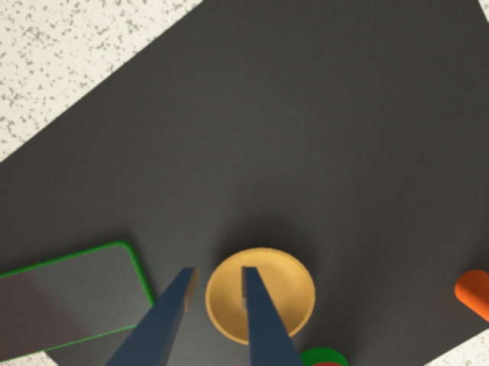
How far does the arm still need to advance before the fingertips are even with the bowl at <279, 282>? Answer in a sentence. The axial distance from the jaws to the bowl is 7.1 cm.
L/R offset to the bowl from the tips? Answer in a sentence. The side offset from the fingertips to the bowl works out to 4.3 cm right.
How far sideways must you move the gripper to be aligned with the phone? Answer in a sentence. Taken left-right from the claw, the phone is located 12.4 cm left.
The phone: how far in front of the fingers, along the direction the hand points? Answer in a sentence. The forward distance from the fingertips along the gripper's axis to the phone is 6.7 cm.
In the camera's picture, would you move the gripper up or down to point at the bowl? Answer in a sentence. In the gripper's camera frame, the direction toward the bowl is down.
How far sideways must you move the gripper to be aligned with the point at <24, 25>? Answer in a sentence. Measured sideways from the fingers, the position of the point at <24, 25> is 13.5 cm left.
